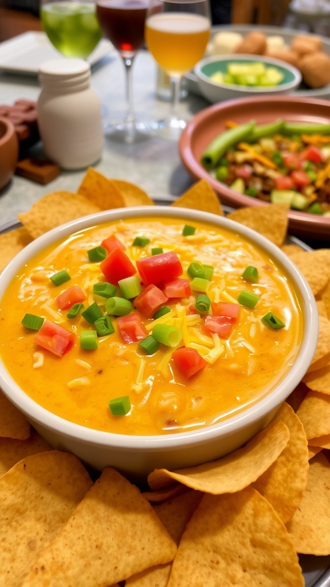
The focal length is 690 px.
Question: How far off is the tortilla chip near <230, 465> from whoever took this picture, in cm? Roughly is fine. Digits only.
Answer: 38

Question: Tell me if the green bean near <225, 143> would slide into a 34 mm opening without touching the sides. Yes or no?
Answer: Yes.

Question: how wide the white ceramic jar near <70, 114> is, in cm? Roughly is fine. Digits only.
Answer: 5

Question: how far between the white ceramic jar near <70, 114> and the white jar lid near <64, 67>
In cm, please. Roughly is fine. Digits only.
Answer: 4

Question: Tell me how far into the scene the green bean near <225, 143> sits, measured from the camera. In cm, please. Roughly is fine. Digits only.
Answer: 61

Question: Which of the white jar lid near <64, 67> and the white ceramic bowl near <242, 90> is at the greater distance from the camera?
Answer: white ceramic bowl

